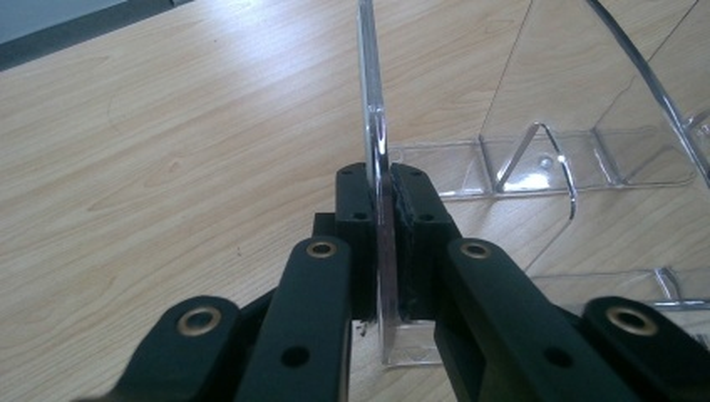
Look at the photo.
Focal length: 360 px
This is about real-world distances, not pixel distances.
Operator: Work out how far the point at (575, 183) is from the point at (350, 37).
Robot: ~219 mm
Operator: Between the point at (350, 37) and the point at (352, 238), what's closest to the camera?
Robot: the point at (352, 238)
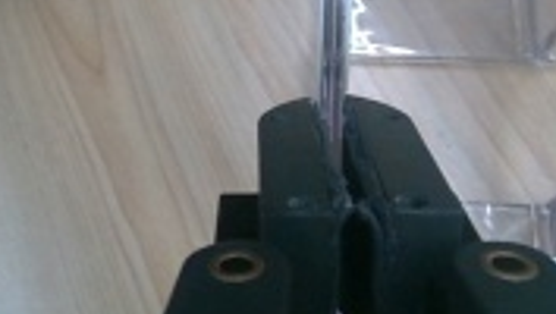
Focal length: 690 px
Operator: Work out how far the point at (133, 224) is from the point at (337, 208).
Robot: ~175 mm
Operator: Between the point at (133, 224) and the point at (391, 218), what's closest to the camera?
Robot: the point at (391, 218)
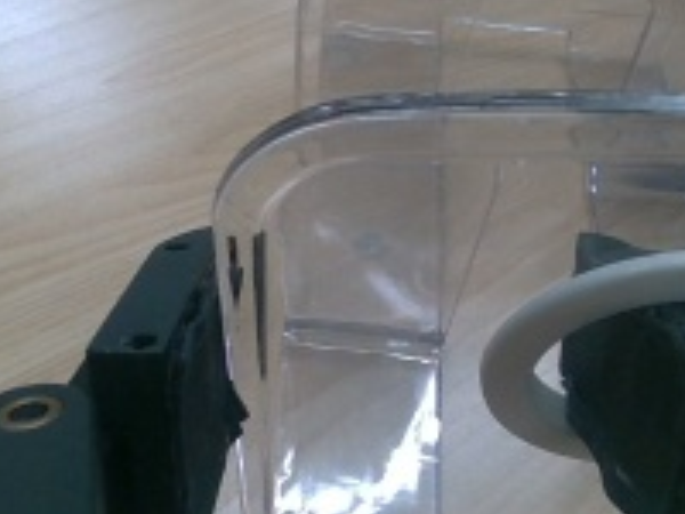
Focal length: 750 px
Operator: Work out how far the point at (94, 488) is from the point at (176, 155).
Robot: ~217 mm
Operator: Between the point at (176, 155) and the point at (488, 498), what's closest to the camera?
Robot: the point at (488, 498)
